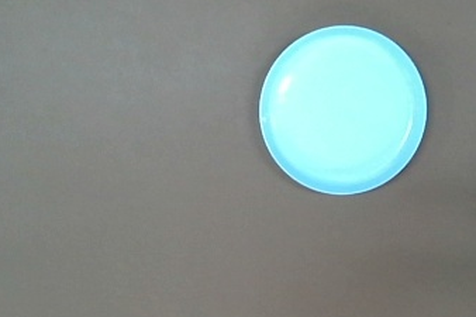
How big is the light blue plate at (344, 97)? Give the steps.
True span ≈ 18.5 cm
Opposite edges: (342, 26), (342, 193)
Span in pixels = 193 − 26 = 167 px
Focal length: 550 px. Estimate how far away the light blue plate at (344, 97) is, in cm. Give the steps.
Depth = focal length × true span / span in pixels = 550 × 18.5 / 167 = 60.9 cm
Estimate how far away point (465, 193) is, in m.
0.635
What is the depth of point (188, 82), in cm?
62.5
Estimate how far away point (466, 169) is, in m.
0.631
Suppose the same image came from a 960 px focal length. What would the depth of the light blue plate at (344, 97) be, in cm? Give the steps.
Depth = focal length × true span / span in pixels = 960 × 18.5 / 167 = 106.3 cm
